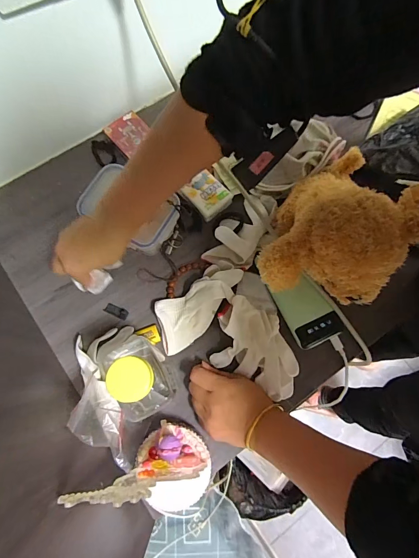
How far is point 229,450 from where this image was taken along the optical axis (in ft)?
1.38

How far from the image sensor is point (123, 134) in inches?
20.54

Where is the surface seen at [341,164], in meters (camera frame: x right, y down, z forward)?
(0.175, -0.152, 0.442)

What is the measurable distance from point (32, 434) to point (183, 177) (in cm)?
27.6

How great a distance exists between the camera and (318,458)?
30.3cm

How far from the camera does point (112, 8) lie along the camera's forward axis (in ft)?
1.36

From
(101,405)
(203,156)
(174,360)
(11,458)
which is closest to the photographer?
(11,458)

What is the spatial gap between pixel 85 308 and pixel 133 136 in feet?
0.90

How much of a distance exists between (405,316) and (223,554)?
66.8 cm

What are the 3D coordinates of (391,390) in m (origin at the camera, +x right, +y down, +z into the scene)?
(0.427, 0.263, 0.783)

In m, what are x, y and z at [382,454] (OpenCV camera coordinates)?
(0.574, 0.583, 1.110)

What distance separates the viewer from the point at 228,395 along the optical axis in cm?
38.8

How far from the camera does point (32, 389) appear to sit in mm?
332

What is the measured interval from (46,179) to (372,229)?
1.536 ft

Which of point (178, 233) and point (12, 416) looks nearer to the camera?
point (12, 416)

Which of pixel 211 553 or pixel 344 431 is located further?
pixel 344 431

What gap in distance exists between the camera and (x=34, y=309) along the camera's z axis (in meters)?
0.47

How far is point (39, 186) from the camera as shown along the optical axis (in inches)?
20.16

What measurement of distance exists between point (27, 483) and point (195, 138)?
316 mm

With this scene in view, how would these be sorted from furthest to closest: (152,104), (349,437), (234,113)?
(349,437)
(152,104)
(234,113)

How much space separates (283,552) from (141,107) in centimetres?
134.8

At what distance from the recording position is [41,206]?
1.651 ft

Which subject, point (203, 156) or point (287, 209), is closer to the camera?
point (203, 156)
